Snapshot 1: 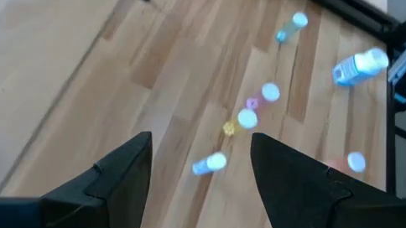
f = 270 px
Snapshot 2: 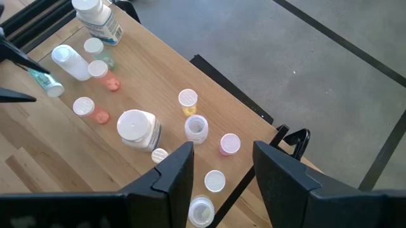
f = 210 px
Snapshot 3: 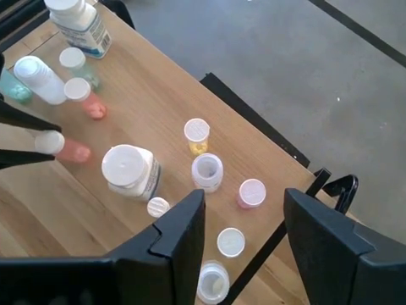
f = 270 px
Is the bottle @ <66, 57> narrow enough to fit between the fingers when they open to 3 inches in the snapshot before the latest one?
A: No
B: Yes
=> B
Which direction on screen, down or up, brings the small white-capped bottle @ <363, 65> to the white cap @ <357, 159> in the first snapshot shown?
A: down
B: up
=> A
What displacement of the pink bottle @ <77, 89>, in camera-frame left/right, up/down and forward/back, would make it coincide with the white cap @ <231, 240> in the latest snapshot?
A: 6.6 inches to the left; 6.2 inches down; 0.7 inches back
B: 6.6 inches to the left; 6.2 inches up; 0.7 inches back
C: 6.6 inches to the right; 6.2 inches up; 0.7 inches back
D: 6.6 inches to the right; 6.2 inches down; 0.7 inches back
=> D
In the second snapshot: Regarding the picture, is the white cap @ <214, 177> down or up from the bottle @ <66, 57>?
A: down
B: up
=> A
